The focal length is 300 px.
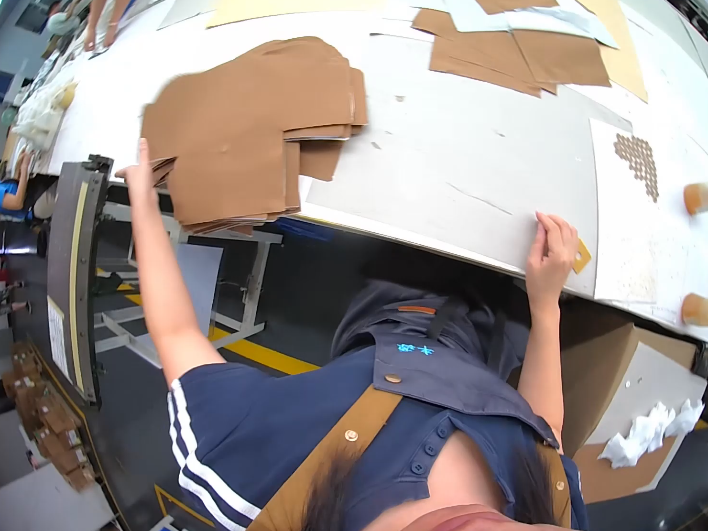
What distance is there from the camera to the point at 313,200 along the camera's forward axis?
457 mm

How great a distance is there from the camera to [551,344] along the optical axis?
0.358 metres

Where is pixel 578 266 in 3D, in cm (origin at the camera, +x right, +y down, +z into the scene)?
(35.8, -0.1, 36.9)

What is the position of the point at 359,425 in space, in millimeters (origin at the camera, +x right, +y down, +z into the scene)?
(4, 128, 211)

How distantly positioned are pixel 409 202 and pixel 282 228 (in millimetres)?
829

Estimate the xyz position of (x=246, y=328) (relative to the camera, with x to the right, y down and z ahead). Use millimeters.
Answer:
(-431, 253, 1109)

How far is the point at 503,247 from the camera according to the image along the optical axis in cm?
40.2

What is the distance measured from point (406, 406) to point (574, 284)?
34.7 cm

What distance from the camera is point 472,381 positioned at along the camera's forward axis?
0.275 m

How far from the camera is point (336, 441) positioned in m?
0.192

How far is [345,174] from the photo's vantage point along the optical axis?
1.459 feet

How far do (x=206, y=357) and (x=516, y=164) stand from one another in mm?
514

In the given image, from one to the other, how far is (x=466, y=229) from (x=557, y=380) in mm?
285

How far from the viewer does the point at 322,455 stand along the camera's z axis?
7.08 inches

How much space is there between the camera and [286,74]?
1.350 feet

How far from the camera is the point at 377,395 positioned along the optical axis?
24.0 centimetres

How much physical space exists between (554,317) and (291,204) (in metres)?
0.437
